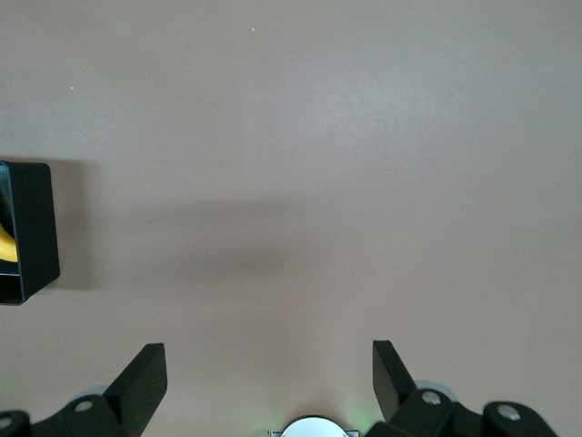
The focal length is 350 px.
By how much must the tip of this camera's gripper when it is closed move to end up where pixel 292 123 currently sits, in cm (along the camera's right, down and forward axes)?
(0.9, -22.5, 44.1)

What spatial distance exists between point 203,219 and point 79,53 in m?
0.354

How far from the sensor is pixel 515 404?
0.098 m

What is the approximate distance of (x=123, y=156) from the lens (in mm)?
634

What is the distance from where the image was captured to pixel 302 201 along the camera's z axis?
0.634 metres

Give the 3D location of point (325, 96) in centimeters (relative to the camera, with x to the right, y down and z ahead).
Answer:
(5.4, -20.7, 59.2)

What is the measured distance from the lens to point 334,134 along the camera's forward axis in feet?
1.986

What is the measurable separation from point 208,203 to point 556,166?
61.1 cm

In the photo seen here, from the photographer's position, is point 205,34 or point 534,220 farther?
point 534,220

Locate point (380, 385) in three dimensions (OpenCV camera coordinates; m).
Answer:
(0.035, 0.066, 0.139)

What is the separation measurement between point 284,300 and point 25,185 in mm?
490

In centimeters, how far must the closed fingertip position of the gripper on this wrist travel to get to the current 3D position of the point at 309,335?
55.6

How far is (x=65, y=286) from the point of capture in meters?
0.699

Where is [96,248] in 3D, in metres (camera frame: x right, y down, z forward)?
(-0.380, 0.056, 0.677)

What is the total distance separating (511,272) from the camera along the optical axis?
64.1 centimetres

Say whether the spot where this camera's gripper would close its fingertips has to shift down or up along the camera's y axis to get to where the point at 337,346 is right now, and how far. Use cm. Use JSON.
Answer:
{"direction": "down", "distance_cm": 19.0}

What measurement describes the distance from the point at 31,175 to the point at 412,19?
68.5 centimetres

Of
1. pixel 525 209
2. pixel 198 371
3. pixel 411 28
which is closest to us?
pixel 411 28

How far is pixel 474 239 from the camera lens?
2.073ft

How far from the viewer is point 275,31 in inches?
22.60

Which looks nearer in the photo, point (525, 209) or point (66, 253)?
point (525, 209)

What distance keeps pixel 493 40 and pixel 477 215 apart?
0.287 m

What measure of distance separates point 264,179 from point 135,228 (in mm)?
263

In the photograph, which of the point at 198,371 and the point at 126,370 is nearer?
the point at 126,370

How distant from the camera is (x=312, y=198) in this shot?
2.074 feet

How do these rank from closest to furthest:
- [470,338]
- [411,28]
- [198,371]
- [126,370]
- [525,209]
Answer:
[126,370]
[411,28]
[525,209]
[470,338]
[198,371]

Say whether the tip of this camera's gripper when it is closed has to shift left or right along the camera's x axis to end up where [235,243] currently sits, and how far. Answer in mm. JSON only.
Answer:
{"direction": "left", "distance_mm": 98}
